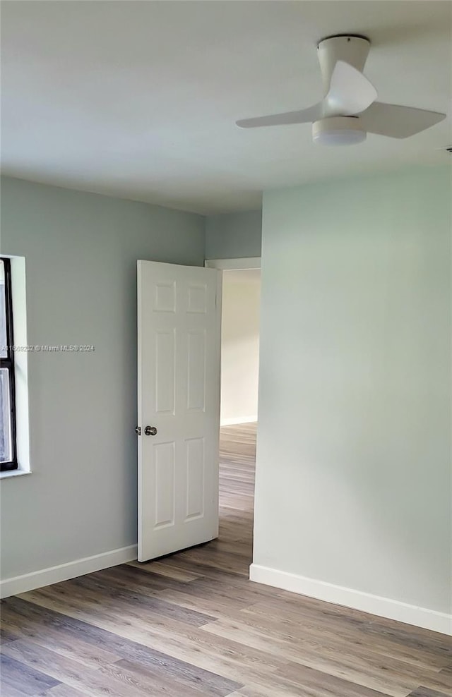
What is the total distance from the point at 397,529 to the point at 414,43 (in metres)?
2.62

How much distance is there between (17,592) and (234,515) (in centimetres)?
234

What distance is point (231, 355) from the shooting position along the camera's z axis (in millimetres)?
11336

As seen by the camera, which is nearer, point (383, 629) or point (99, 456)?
point (383, 629)

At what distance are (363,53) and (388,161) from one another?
1.49 meters

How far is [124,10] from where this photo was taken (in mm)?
1850

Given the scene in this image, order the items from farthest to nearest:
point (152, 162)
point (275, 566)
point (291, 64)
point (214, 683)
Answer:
point (275, 566) → point (152, 162) → point (214, 683) → point (291, 64)

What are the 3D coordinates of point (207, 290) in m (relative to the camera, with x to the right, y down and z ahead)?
(-0.14, -0.45, 4.99)

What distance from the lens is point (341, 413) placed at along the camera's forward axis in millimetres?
3920

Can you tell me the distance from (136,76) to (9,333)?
2.18 metres

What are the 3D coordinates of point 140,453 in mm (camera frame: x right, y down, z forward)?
(-598, 731, 4543)

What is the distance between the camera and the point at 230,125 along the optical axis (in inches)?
113

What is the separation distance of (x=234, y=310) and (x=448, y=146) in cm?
829

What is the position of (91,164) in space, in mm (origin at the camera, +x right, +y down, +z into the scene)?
(-733, -1007, 3551)

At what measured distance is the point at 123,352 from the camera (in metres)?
4.57

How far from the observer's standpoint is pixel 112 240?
14.7 feet

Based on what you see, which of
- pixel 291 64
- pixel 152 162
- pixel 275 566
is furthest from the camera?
pixel 275 566

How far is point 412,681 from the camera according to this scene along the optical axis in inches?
119

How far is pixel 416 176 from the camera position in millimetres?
3619

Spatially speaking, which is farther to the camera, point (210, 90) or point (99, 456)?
point (99, 456)

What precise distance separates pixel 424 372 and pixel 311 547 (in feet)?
4.37

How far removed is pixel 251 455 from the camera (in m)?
8.62
